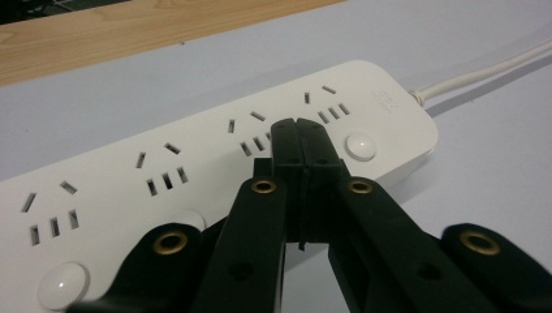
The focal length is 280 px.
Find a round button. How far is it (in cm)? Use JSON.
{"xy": [361, 146], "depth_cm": 13.0}
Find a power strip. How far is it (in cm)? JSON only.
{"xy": [215, 171], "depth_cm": 12.0}
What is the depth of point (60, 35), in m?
0.230
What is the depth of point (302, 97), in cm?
14.6
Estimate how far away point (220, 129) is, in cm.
13.1
